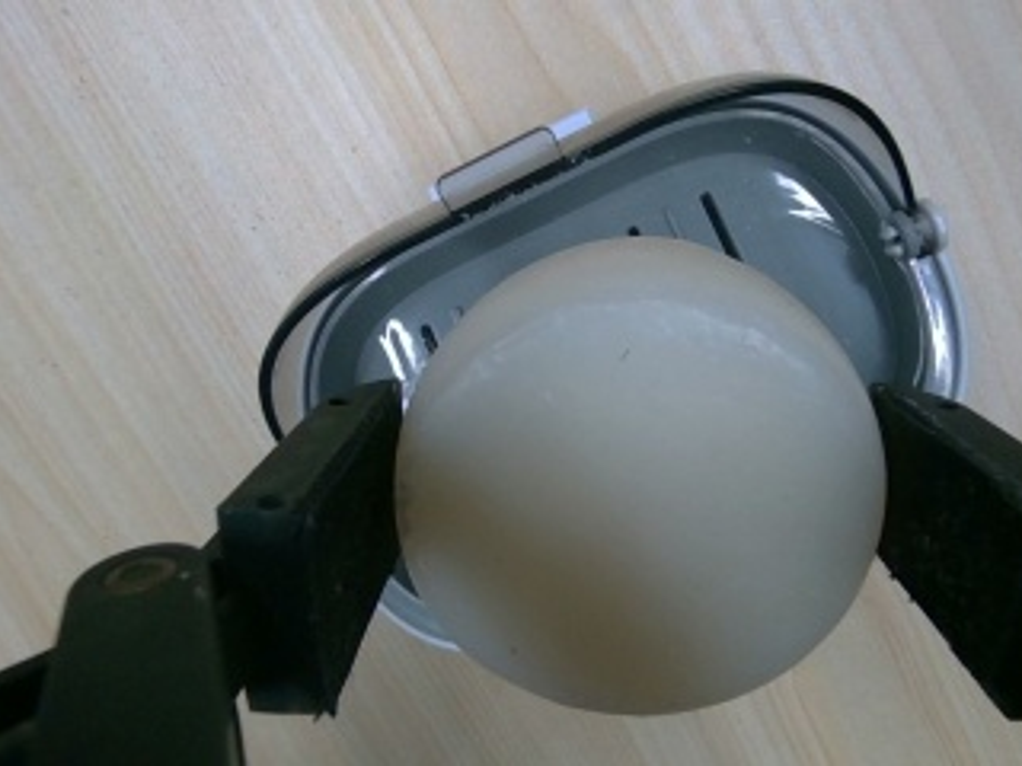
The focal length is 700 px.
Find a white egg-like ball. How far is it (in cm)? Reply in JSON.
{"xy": [643, 473], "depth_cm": 7.5}
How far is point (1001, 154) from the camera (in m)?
0.167
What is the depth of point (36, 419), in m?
0.191
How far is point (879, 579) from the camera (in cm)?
19.0
